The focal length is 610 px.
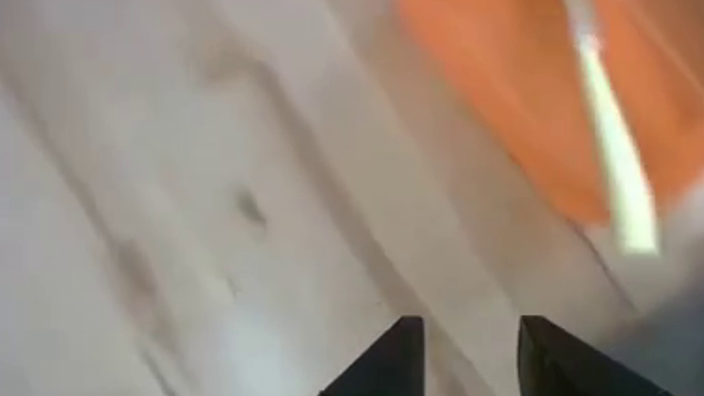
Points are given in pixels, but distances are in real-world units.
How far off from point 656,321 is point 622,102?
124 mm

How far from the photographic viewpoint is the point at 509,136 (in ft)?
1.063

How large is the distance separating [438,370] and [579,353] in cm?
23.9

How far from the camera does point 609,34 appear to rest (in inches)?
13.33

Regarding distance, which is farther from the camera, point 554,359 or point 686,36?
point 686,36

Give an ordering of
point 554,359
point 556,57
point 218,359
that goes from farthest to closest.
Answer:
point 556,57 → point 218,359 → point 554,359

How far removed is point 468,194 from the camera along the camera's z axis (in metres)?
0.328

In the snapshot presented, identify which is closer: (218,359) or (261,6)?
(218,359)

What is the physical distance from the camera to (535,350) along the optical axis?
8.9 centimetres

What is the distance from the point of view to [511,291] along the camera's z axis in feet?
1.044

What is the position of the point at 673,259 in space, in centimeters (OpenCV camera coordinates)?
(17.8, 3.4, 31.7)

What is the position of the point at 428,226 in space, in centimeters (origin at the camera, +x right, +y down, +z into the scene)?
(4.2, 1.5, 32.6)

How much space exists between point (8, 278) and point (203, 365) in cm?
10.8

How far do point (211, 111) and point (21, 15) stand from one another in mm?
113

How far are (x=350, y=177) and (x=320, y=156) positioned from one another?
2.0 centimetres

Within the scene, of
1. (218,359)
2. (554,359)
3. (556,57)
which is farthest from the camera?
(556,57)

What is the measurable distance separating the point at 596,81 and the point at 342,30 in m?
0.141

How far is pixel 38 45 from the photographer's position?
35.0 centimetres

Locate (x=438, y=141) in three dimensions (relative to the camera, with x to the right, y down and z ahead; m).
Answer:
(0.048, -0.030, 0.334)

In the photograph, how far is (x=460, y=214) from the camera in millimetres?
326

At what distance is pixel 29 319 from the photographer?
1.063ft

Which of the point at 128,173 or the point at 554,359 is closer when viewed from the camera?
the point at 554,359

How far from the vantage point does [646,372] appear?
1.010 feet
